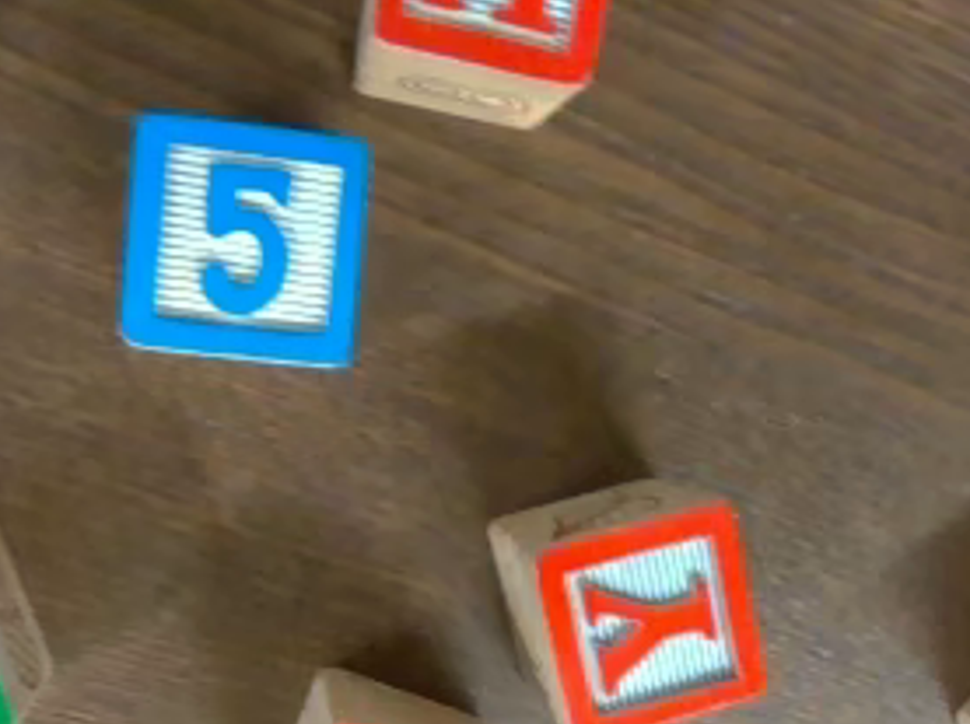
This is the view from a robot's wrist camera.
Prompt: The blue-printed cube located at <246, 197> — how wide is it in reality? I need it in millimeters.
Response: I'd say 31 millimetres.

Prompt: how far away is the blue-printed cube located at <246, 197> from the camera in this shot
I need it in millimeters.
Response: 148 millimetres or so.

